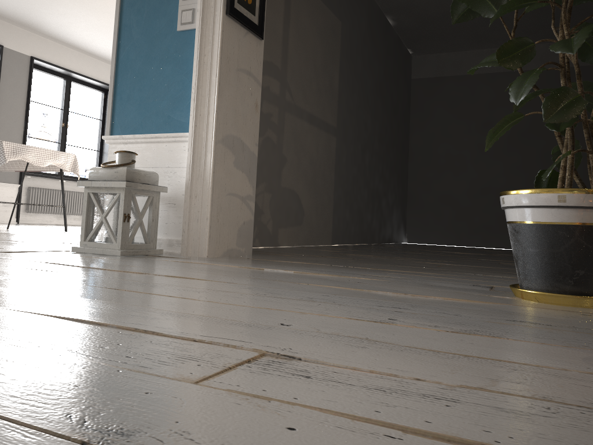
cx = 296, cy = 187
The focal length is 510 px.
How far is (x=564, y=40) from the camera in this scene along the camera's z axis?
49.7 inches

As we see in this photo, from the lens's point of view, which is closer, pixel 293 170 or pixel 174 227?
pixel 174 227

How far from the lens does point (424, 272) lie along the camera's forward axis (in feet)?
7.14

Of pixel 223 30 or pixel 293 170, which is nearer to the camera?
pixel 223 30

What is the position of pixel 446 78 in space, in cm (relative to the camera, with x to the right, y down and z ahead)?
(234, -170, 798)

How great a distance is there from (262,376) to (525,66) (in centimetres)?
800

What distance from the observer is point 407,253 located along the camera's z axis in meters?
4.04

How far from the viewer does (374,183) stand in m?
6.42

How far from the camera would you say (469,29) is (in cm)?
706

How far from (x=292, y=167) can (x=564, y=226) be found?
304 centimetres

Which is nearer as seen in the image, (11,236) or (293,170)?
(11,236)

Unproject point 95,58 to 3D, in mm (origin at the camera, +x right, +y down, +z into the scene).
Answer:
(-3603, -2319, 9199)

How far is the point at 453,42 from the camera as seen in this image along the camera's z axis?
24.9ft

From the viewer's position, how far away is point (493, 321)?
1004mm

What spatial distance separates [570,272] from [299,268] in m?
0.99

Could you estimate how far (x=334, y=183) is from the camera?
5.13m

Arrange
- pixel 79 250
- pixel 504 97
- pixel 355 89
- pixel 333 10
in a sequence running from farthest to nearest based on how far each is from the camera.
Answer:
pixel 504 97, pixel 355 89, pixel 333 10, pixel 79 250

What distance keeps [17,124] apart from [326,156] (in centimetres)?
548

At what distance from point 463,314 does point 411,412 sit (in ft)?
2.15

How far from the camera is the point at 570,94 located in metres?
1.35

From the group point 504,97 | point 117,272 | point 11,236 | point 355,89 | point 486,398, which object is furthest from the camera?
point 504,97

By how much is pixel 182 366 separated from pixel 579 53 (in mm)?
1627

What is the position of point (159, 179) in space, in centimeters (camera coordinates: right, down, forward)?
(-69, -4, 258)
